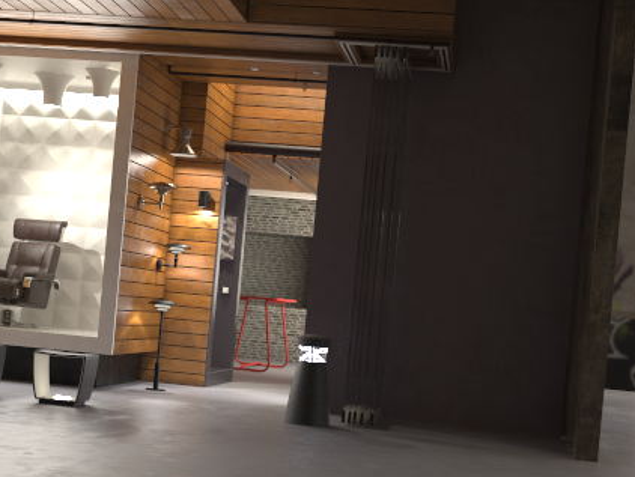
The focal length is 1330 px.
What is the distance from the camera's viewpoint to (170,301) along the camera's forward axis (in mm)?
12364

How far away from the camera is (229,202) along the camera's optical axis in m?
14.8

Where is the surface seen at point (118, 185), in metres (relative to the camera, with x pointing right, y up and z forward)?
(-1.77, 0.47, 11.82)

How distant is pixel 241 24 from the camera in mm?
10571

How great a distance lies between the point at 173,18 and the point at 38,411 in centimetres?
332

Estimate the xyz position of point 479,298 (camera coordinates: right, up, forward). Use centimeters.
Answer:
(139, -52, 1151)

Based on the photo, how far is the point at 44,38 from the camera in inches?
465

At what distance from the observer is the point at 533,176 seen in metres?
11.5

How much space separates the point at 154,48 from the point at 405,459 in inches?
194

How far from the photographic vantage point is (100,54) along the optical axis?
11.9 meters

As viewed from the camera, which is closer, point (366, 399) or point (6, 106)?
point (366, 399)

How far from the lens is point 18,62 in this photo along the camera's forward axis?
12348mm

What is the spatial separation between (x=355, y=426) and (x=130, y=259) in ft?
9.58

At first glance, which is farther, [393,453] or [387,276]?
[387,276]

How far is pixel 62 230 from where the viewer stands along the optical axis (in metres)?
13.2

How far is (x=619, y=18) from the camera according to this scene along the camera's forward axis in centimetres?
952

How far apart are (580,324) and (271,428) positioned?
2501 mm

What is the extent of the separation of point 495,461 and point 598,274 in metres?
1.59

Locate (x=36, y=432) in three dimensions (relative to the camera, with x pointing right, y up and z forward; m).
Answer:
(-1.70, -1.17, 7.96)

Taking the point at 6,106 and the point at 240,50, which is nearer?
the point at 240,50

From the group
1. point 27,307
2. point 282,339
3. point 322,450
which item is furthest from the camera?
point 282,339

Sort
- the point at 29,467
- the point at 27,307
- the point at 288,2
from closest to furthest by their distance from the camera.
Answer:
the point at 29,467 → the point at 288,2 → the point at 27,307

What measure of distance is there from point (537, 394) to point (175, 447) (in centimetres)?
447
